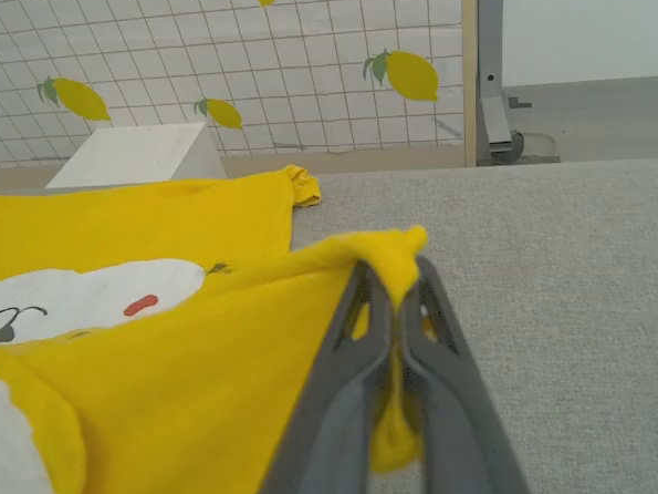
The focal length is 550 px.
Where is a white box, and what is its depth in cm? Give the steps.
Pixel: (136, 154)
Edge pixels: (68, 159), (214, 149)
Size in the image = sqrt((214 - 68)^2 + (159 - 149)^2) = 146 px
Real size ≈ 24.9 cm
Distance from the camera = focal length * real size / size in the image = 550 * 24.9 / 146 = 93.8 cm
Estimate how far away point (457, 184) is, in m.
0.396
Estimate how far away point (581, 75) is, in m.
1.015
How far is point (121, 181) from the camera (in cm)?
84.8
